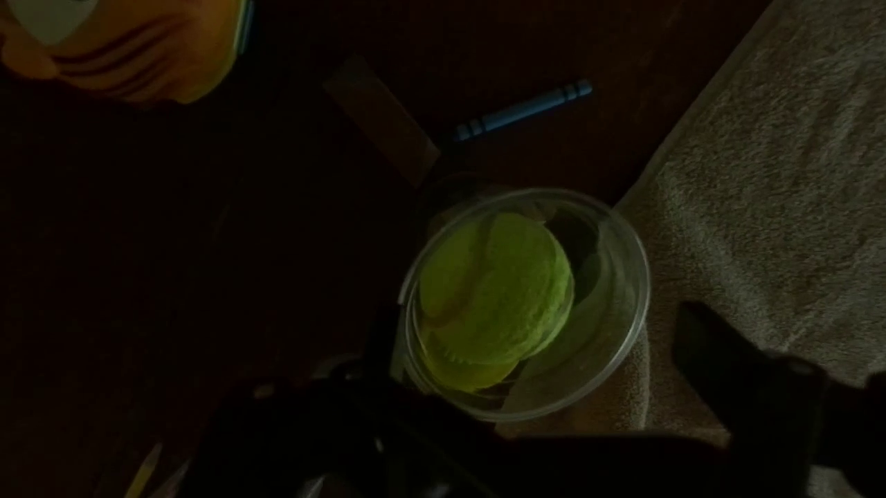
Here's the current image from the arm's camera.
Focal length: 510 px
<question>If y increases upward from the bottom of the image, is the y of the brown block at (384, 120) minus the y of the yellow-green tennis ball positive or negative? Return JSON.</question>
<answer>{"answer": "positive"}</answer>
<question>For someone opposite the camera, to bring the blue crayon closer to the brown block at (384, 120), should I say move it to your right or left? Return JSON.</question>
<answer>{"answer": "right"}</answer>
<question>Along the camera's left-right direction, which way would the blue crayon have to move to get closer to the brown block at (384, 120): left or right? Return JSON.</question>
<answer>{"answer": "left"}</answer>
